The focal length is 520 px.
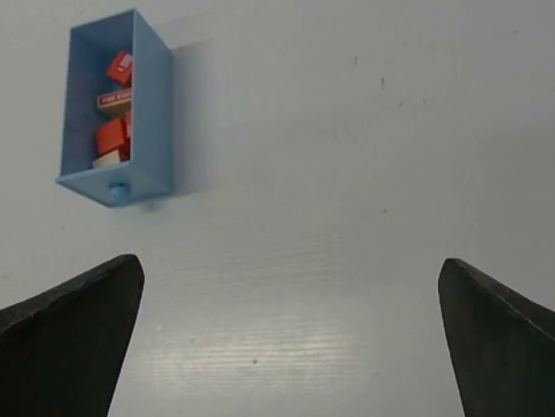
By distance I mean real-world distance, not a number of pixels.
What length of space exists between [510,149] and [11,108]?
529 mm

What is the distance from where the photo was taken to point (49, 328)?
10.1 centimetres

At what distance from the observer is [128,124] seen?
504 millimetres

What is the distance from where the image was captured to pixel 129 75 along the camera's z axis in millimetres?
524

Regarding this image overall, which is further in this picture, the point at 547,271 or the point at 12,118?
the point at 12,118

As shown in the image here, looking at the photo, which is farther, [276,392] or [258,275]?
[258,275]

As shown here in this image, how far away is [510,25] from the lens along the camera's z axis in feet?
1.441

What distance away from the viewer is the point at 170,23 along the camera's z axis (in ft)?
1.855

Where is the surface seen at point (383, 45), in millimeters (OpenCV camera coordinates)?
(98, -150, 474)

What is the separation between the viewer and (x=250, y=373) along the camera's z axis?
0.421 meters

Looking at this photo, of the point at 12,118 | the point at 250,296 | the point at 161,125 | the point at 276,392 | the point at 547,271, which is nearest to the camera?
the point at 547,271

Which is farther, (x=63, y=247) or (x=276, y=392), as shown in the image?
(x=63, y=247)

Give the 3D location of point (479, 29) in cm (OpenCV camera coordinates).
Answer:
(17.9, -15.8, 44.7)

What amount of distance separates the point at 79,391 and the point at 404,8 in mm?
458

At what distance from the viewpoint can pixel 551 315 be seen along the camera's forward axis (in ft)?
0.318

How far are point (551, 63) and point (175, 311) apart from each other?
1.252ft

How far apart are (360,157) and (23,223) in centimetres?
34.9

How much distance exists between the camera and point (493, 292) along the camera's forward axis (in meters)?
0.110

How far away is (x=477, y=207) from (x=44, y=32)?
0.528m

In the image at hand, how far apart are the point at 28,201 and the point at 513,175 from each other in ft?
1.536

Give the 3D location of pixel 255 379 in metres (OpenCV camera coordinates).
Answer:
(-0.017, 0.136, 0.418)

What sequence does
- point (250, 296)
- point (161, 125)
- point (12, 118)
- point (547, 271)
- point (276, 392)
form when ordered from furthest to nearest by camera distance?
point (12, 118) → point (161, 125) → point (250, 296) → point (276, 392) → point (547, 271)

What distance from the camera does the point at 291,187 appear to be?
1.506ft
